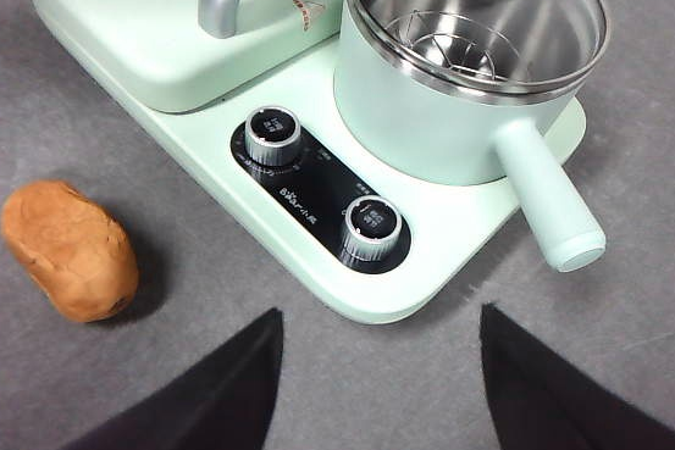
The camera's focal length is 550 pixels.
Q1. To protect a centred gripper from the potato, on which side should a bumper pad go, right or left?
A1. left

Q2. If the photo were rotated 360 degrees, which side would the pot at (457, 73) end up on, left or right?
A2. right

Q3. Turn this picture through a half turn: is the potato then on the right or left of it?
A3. right

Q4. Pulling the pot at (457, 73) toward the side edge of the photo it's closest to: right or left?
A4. right

